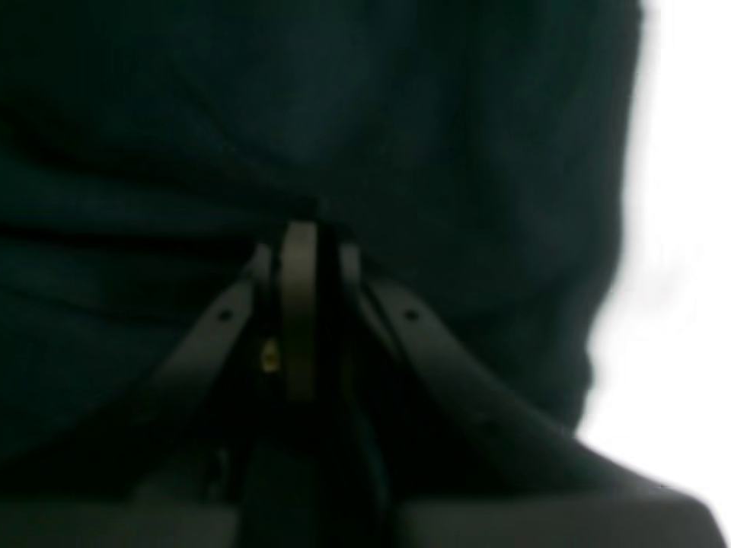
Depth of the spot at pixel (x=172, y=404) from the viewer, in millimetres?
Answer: approximately 58 mm
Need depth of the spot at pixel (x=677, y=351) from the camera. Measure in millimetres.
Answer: approximately 180 mm
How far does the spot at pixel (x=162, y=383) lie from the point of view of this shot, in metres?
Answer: approximately 0.062 m
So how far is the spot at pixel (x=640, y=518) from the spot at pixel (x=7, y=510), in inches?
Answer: approximately 2.2 in
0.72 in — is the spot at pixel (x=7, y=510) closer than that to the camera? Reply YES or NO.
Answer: NO
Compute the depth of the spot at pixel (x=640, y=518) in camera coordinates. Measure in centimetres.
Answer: approximately 4.0 cm
